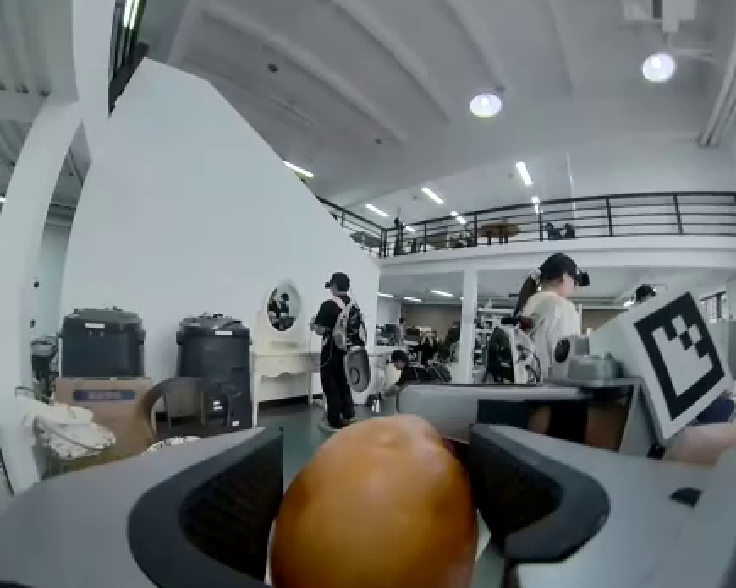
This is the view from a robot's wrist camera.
> Guess how far point (234, 93) is from the lens. I need it in meters.
about 4.56 meters
> What's the camera's distance to point (466, 117), in meters?
about 5.03 meters
> Between point (234, 93) and point (474, 232), how far is it, in meters?
about 6.20 meters
> What's the straight distance from point (523, 124) over to point (141, 208), in meters?
about 6.70 meters
> Camera distance of point (141, 208), in meters?
about 1.79 meters
> How far apart are point (325, 102) and point (466, 117) in real space, point to point, in meters?
about 3.19 meters
> What depth does the camera see point (455, 129) at, in meters?
about 5.45 meters
